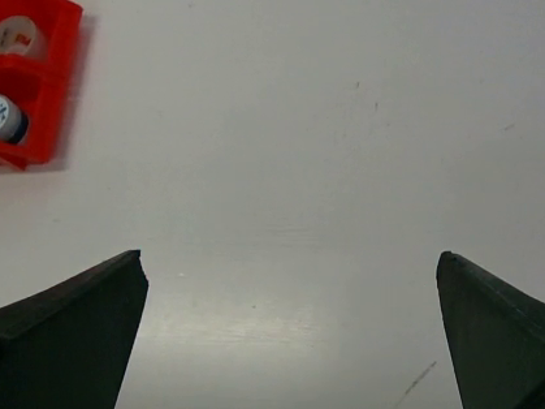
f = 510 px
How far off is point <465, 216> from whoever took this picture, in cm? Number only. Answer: 52.0
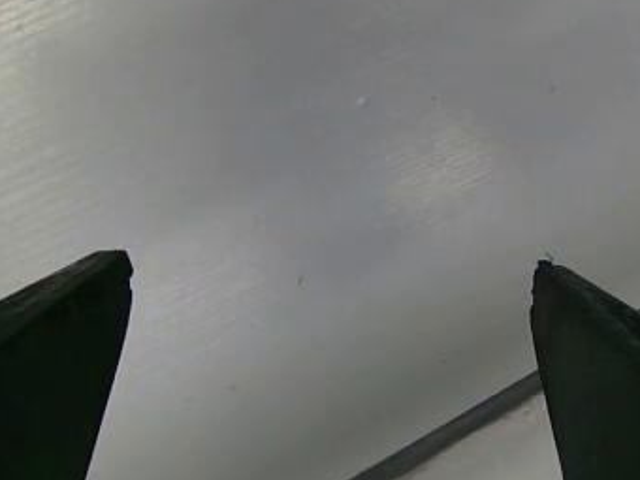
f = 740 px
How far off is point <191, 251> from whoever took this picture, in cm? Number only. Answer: 31.4
